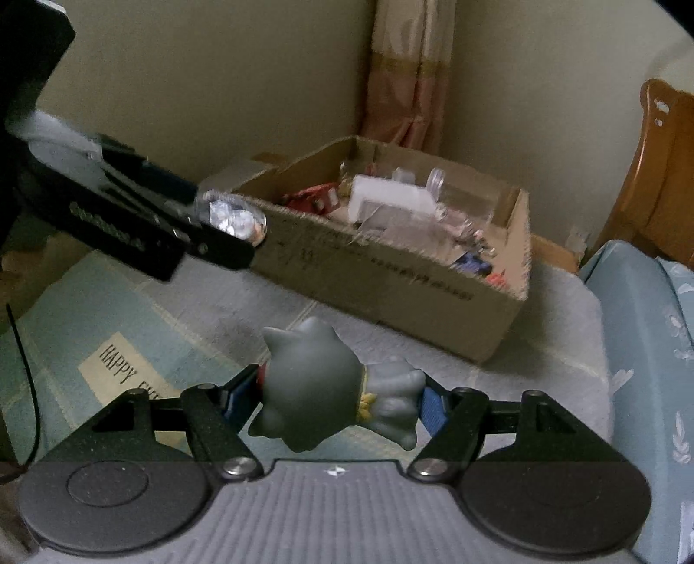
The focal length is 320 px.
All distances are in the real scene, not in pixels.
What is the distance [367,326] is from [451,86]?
42.21 inches

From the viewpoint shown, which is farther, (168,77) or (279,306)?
(168,77)

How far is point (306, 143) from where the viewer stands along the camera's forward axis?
0.741 metres

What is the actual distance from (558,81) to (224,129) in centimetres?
104.3

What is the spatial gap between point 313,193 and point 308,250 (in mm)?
85

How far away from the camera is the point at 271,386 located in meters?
0.112

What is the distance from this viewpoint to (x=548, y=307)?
298 mm

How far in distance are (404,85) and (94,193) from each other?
0.889 meters

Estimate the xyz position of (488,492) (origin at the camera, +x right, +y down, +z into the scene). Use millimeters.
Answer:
(27, 34, 45)

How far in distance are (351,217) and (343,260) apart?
9.9 cm

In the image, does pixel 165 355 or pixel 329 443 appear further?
pixel 165 355

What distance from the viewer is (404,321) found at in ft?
0.804

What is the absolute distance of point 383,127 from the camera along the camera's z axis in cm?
85.4

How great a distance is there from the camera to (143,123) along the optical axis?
1.147 feet

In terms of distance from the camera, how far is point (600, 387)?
0.225 metres

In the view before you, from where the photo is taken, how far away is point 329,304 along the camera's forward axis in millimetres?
276

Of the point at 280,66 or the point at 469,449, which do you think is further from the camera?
the point at 280,66

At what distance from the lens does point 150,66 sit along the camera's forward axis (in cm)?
30.4

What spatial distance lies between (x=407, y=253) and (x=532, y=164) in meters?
1.073

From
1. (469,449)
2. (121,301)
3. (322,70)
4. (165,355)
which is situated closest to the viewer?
(469,449)

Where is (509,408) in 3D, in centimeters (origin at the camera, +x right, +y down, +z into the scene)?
(5.4, 3.4, 8.6)

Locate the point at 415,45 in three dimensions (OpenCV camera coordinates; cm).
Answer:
(20.4, -65.4, 62.8)

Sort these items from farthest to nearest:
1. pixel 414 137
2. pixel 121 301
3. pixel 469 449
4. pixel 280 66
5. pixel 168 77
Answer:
pixel 414 137, pixel 280 66, pixel 168 77, pixel 121 301, pixel 469 449
